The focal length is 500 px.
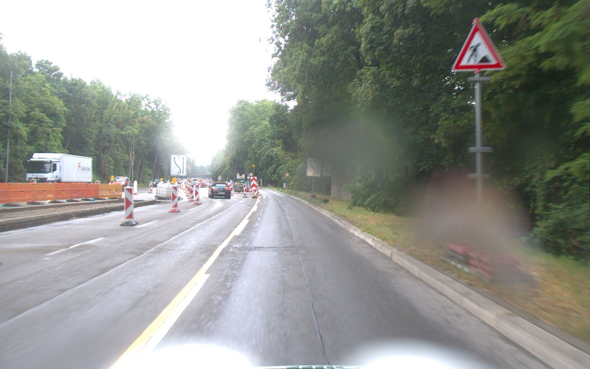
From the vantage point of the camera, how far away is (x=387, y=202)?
23.4m

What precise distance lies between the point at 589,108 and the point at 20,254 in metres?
10.4

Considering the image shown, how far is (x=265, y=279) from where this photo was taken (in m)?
7.89

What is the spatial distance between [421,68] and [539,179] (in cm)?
796

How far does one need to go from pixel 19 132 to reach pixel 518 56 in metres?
47.0

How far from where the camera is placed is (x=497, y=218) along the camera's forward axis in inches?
684

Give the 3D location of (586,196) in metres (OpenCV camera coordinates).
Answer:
(7.32, 0.37, 12.69)

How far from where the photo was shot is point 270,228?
16.1m

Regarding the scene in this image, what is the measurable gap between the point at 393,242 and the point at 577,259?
3.67 metres

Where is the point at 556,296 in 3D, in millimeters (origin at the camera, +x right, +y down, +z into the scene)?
(3120, 1325, 6019)

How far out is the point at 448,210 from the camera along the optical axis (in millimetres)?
22367

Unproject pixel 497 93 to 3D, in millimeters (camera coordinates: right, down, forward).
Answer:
(5936, -2517, 14912)

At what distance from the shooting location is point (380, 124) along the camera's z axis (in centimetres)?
1712

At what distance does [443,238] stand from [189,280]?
6.76 m

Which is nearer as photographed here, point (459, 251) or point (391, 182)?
point (459, 251)

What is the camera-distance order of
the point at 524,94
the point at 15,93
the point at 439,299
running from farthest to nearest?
the point at 15,93
the point at 524,94
the point at 439,299

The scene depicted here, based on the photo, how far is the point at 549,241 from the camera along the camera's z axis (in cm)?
1183

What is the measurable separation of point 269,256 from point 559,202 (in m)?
8.17

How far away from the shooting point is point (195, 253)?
10.4m

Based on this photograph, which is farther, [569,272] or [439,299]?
[569,272]

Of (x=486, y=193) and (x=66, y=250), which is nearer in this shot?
(x=66, y=250)

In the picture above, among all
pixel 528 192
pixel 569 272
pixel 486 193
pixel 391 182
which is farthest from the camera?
pixel 391 182

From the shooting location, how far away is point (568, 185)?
42.7ft
